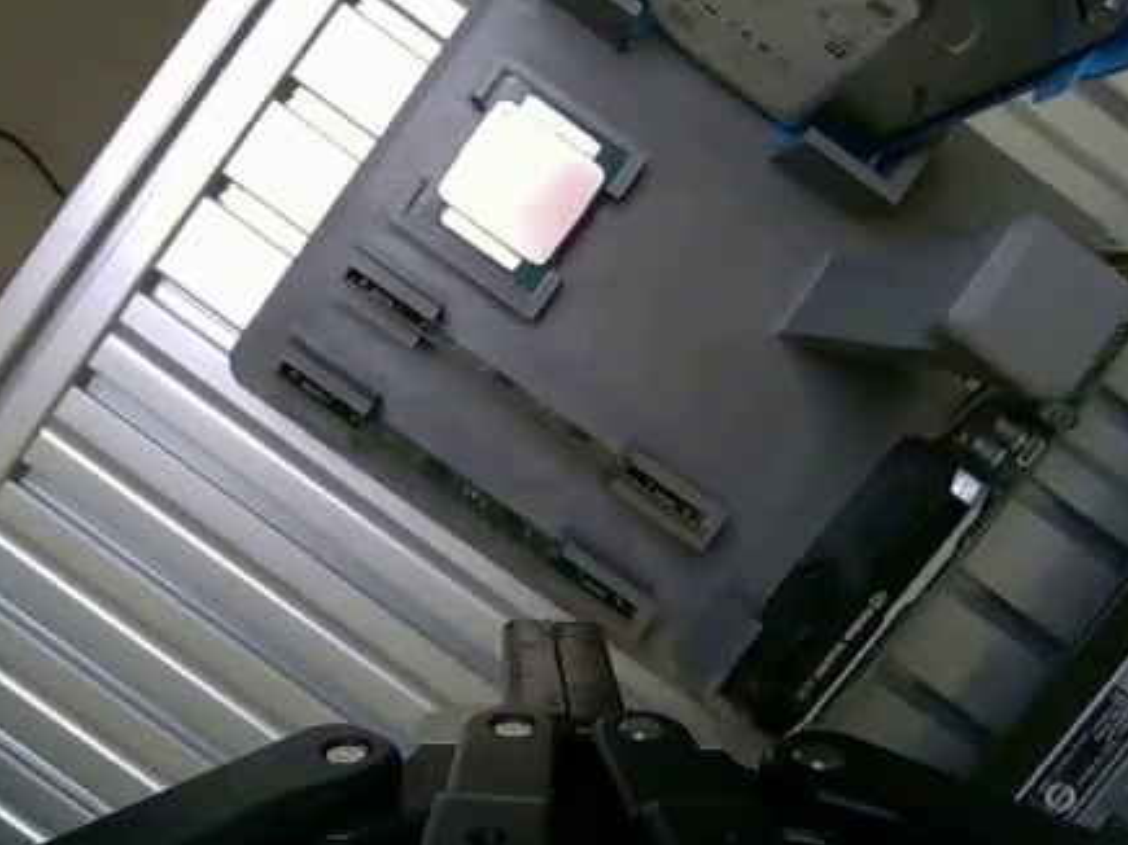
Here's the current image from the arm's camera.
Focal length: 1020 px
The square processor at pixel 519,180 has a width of four centimetres.
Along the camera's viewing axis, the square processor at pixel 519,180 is thirty-two centimetres out.
